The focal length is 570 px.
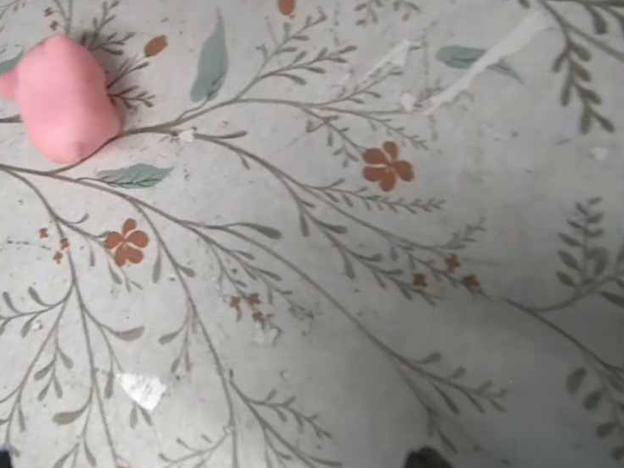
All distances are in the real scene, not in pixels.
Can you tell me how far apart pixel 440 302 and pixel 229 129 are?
0.081 m

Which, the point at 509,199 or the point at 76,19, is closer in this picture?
the point at 509,199

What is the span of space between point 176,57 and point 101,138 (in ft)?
0.127

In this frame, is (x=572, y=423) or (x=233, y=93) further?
(x=233, y=93)

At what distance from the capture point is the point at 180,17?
19.2 cm

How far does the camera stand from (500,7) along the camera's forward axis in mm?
175

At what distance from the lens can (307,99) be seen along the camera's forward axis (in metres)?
0.182

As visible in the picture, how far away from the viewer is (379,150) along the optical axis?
177 millimetres

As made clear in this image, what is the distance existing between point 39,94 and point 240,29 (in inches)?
2.78

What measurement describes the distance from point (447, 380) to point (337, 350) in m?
0.030

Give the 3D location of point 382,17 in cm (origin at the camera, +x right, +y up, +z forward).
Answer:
(2.1, 6.5, 18.0)

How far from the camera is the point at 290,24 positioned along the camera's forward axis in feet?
0.607

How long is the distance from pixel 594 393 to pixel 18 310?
0.175 metres

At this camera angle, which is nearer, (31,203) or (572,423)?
(572,423)

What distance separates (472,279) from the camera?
0.170m

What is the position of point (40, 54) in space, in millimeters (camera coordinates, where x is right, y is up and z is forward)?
(-90, 55, 170)

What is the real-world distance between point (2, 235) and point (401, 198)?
0.142m

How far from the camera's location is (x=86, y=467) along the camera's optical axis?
18.2cm

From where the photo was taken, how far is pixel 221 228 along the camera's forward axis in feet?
0.598

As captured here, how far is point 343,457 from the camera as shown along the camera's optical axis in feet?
0.561

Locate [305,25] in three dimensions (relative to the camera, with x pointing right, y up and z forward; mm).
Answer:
(-3, 65, 184)
